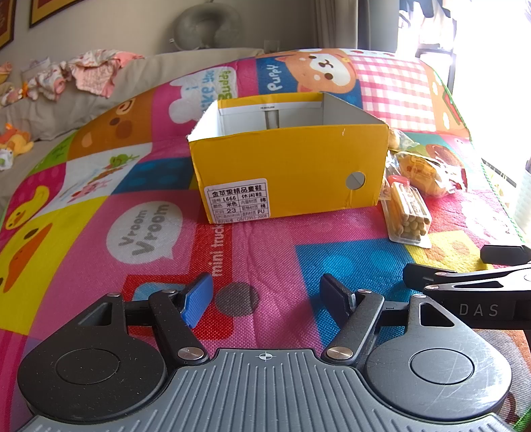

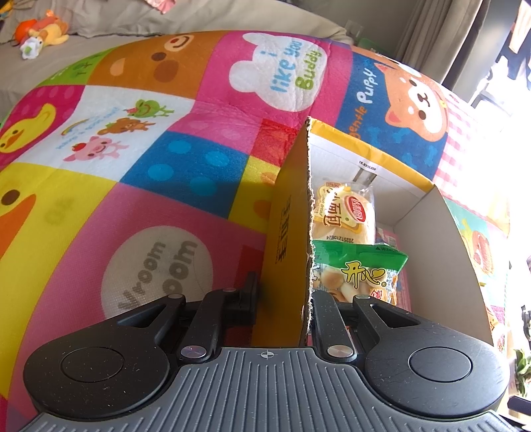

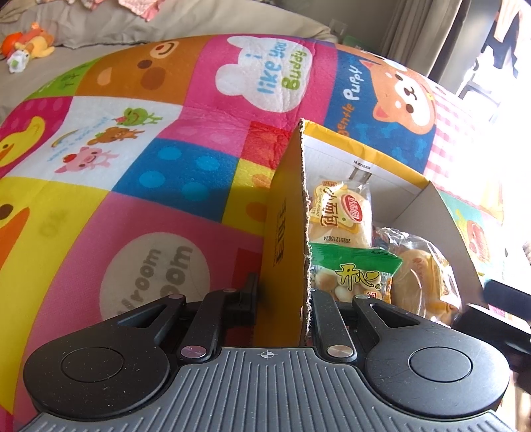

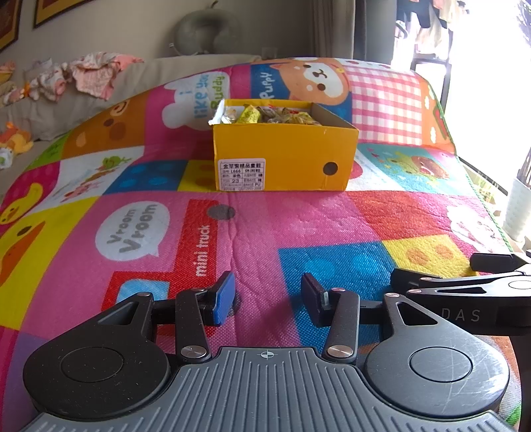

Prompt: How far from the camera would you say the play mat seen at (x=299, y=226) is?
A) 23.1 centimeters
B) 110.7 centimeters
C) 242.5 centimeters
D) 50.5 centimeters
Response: A

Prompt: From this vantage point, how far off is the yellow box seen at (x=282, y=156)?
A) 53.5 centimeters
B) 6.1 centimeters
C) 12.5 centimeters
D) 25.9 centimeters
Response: D

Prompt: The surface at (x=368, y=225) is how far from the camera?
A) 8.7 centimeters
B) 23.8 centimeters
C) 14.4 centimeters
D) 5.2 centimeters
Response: B

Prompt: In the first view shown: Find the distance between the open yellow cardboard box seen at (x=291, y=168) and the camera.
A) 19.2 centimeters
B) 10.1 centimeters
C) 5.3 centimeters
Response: A

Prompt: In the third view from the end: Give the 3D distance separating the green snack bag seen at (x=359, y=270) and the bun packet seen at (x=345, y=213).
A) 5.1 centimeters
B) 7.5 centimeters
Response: A

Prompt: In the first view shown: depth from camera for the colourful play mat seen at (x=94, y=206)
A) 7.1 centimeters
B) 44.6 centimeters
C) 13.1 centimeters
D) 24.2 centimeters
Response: D

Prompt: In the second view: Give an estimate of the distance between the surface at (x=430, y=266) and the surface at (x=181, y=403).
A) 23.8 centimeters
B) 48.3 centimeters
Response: A

